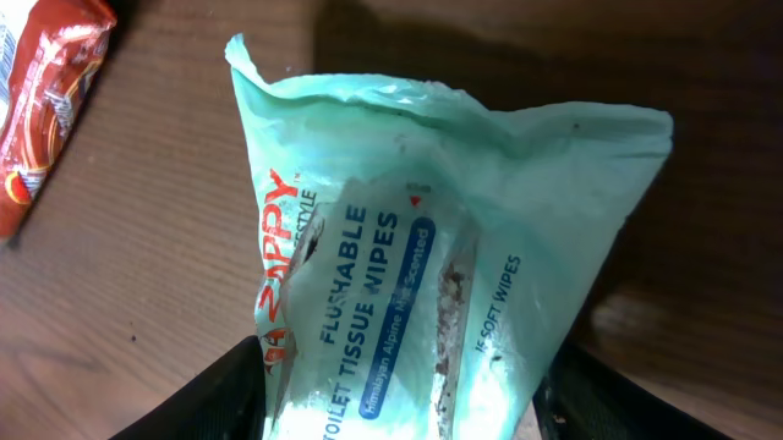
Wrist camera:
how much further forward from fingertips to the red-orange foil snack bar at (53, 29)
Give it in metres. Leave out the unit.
0.047

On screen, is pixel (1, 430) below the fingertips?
yes

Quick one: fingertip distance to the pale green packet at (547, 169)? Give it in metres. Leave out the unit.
0.057

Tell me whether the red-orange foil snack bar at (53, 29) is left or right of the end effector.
left

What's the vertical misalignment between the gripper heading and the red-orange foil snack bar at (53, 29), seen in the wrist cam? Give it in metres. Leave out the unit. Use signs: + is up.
+0.073

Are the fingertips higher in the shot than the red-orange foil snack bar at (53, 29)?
no

